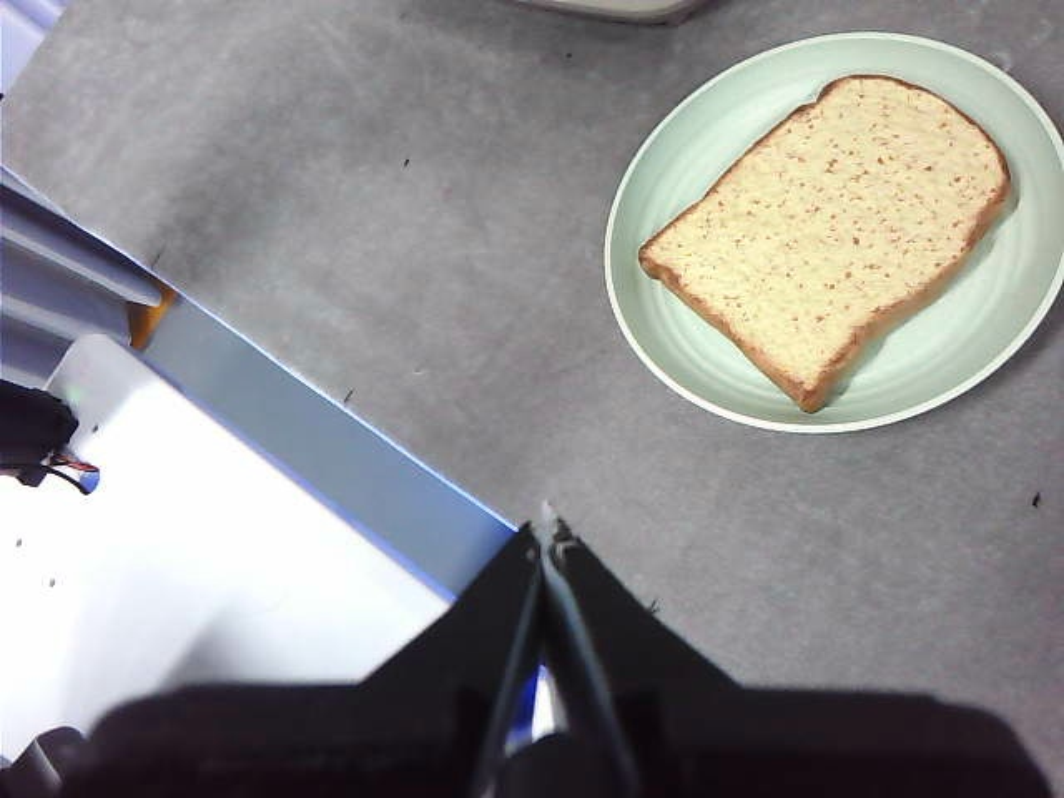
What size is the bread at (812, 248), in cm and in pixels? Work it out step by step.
Actual size ≈ 14.1 cm
Edge pixels: (724, 334), (955, 110)
Apparent size = sqrt((955 - 724)^2 + (334 - 110)^2) = 322 px
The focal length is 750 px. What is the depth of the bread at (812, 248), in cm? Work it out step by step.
Depth = focal length * actual size / apparent size = 750 * 14.1 / 322 = 32.8 cm
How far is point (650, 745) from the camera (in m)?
0.063
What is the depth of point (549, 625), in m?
0.111
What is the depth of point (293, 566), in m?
0.426
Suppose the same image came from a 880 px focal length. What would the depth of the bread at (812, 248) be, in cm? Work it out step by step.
Depth = focal length * actual size / apparent size = 880 * 14.1 / 322 = 38.5 cm
